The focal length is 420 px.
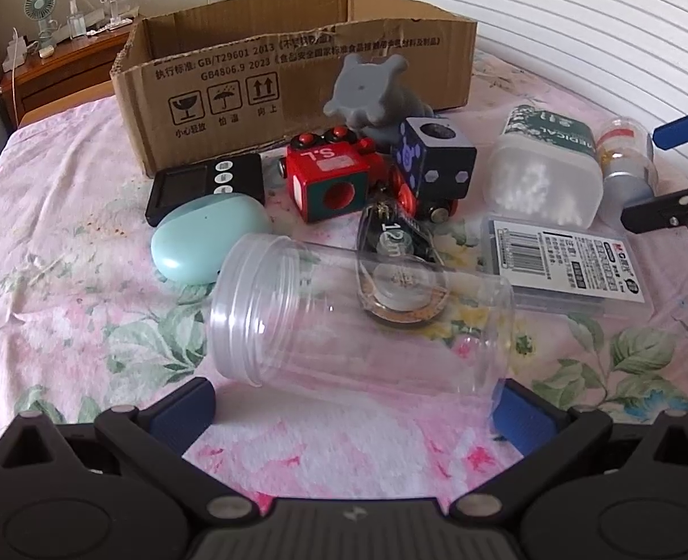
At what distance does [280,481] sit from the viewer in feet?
0.428

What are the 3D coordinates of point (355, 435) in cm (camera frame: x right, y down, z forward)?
(0.4, 5.5, 14.2)

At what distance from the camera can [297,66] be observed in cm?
24.0

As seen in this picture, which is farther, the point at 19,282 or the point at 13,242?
the point at 13,242

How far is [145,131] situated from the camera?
0.229 meters

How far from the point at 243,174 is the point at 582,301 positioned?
19.4cm

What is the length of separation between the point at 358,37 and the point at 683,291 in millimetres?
250

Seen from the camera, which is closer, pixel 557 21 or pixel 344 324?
pixel 344 324

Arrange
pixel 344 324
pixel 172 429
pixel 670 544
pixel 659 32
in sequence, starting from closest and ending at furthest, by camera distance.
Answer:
pixel 670 544 < pixel 172 429 < pixel 344 324 < pixel 659 32

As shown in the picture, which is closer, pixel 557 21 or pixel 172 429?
pixel 172 429

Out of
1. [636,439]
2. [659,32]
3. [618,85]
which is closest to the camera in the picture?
[636,439]

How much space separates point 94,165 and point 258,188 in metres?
0.154

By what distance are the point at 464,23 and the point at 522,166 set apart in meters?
0.139

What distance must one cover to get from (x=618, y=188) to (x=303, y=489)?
0.219 m

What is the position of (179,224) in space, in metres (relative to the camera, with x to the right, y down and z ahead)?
(-0.077, -0.026, 0.189)

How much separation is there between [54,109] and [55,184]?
0.203m

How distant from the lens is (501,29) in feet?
1.715

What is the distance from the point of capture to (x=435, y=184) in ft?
0.635

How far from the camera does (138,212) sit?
229 mm

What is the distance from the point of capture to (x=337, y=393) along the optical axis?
0.147 metres

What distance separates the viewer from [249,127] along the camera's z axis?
25.7 cm

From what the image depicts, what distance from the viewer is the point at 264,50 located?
0.224 metres

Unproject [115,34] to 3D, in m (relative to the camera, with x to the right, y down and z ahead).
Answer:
(-0.619, -0.658, 0.880)
